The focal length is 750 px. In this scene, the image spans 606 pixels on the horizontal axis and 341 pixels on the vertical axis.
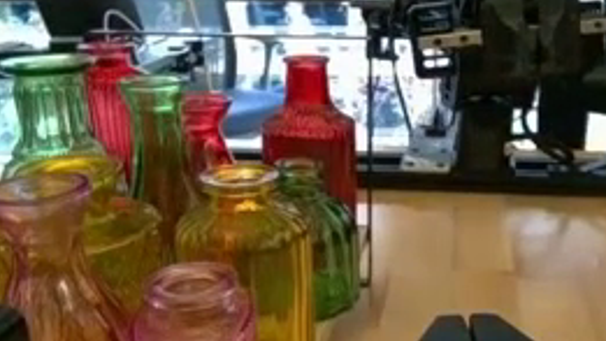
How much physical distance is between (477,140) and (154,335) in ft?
1.729

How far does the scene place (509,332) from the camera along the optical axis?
0.313 feet

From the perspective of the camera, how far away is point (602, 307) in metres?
0.496

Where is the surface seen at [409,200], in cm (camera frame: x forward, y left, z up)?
(72.8, -10.6, -3.0)

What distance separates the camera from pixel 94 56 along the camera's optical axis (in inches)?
18.65

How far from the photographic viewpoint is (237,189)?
0.337 metres

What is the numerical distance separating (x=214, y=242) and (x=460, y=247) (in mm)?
324

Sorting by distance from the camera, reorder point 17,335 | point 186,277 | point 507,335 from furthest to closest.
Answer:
point 186,277 → point 17,335 → point 507,335

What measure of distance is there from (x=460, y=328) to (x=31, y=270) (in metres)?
0.219

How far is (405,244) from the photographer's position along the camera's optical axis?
618 mm

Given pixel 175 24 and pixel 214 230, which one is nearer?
pixel 214 230

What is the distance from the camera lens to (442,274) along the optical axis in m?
0.559

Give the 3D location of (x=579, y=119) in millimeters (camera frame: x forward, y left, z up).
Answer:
(968, -367, 68)

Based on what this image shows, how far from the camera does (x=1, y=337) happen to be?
134 millimetres

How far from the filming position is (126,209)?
35.2 cm

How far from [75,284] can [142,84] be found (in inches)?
5.85

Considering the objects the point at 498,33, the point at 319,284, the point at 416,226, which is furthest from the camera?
the point at 416,226

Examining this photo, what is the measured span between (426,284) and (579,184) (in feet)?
0.849

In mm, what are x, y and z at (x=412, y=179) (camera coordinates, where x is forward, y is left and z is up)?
(752, -111, -10)

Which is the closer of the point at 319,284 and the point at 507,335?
the point at 507,335

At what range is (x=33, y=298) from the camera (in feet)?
0.929

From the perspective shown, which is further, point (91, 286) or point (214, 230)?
point (214, 230)

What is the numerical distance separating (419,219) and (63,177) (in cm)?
42.8
